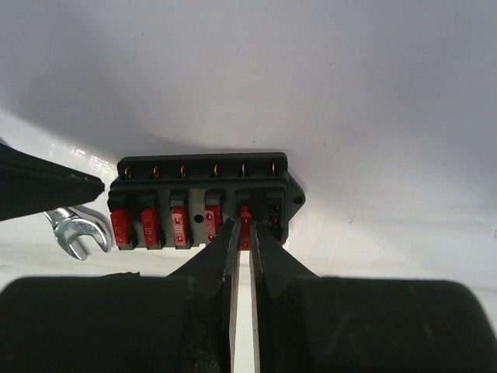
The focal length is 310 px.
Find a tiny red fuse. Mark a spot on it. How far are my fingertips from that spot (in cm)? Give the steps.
Where the fingertips would meet: at (239, 225), depth ~ 14.9 cm
Tiny red fuse: at (119, 217), depth ~ 14.3 cm
Forward = object depth - fingertip depth = 14.3 - 14.9 = -0.6 cm
Right of the fingertips ~ -5.6 cm
Down from the fingertips ~ -0.4 cm
Distance = sqrt(forward**2 + right**2 + down**2) = sqrt((-0.6)**2 + (-5.6)**2 + (-0.4)**2) = 5.6 cm
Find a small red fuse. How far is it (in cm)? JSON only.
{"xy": [151, 221], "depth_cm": 14.6}
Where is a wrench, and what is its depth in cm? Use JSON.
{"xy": [70, 223], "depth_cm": 17.7}
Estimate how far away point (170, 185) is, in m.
0.15
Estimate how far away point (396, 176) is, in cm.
17.4
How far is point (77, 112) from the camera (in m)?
0.16
